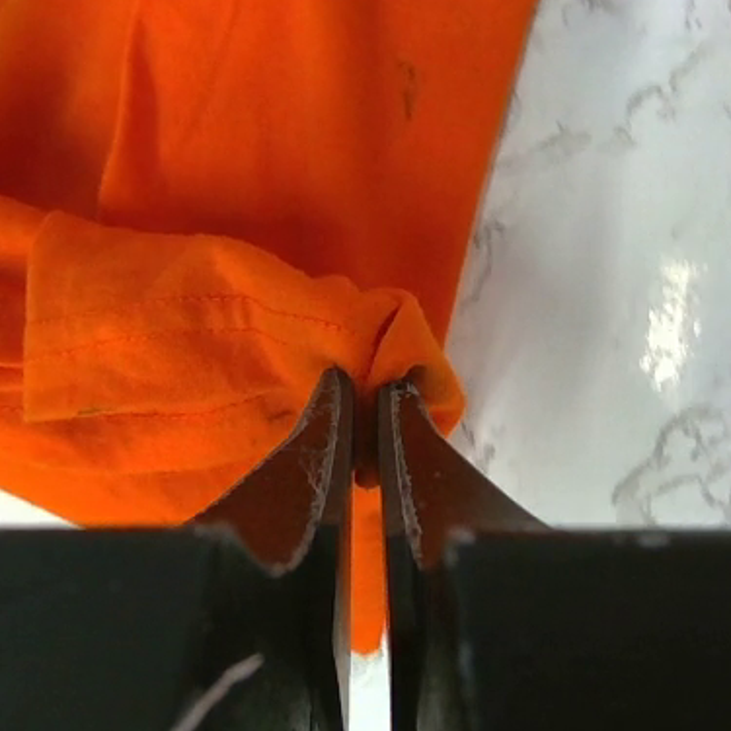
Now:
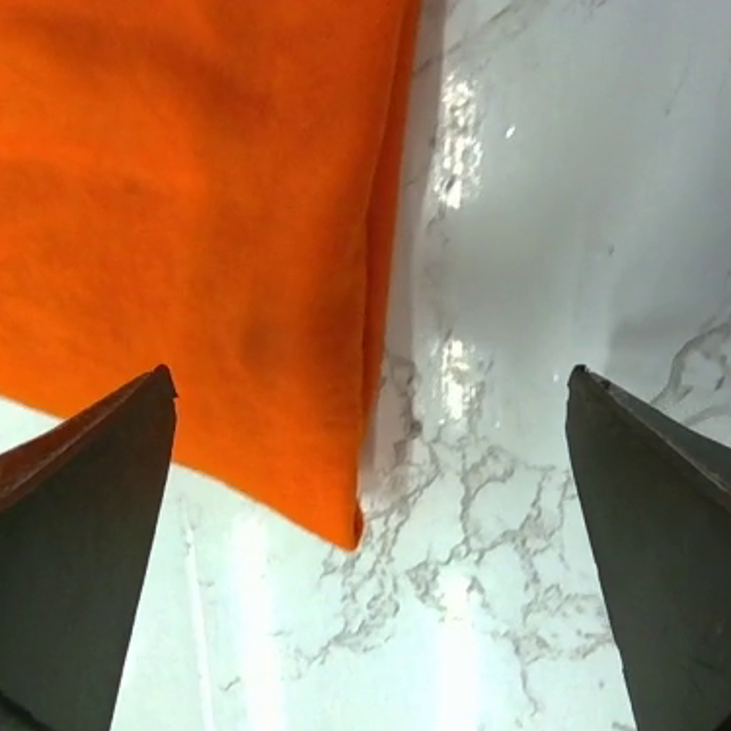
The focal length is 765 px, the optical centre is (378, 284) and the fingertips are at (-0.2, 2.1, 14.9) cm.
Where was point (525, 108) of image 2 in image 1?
[562, 221]
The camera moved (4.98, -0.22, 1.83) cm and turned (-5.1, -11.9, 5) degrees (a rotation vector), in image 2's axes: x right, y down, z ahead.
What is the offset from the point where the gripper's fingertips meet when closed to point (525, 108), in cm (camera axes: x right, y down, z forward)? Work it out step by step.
Same point in image 1: (562, 221)
Lens distortion: small
Without the rotation = (562, 221) rotated by (5.1, 11.9, -5) degrees = (735, 119)
Shift in x = 735 - 525 = 210 px
Pixels from centre = 735 - 378 = 357 px
Depth = (focal length · move right - pixels from centre · move ahead) / shift = (765 · 4.98 - 357 · 1.83) / 210 = (3809.7 - 653.31) / 210 = 3156.39 / 210 = 15.0 cm
Right of the camera = (x - centre x) · depth / focal length = (525 - 378) · 15.0 / 765 = 2.9 cm
Down from the camera = (y - centre y) · depth / focal length = (108 - 284) · 15.0 / 765 = -3.5 cm
Offset = (right, down, depth) - fingertips = (2.9, -3.5, 15.0) - (-0.2, 2.1, 14.9) = (3.1, -5.6, 0.1) cm
Would the fingertips close on that exact spot? no
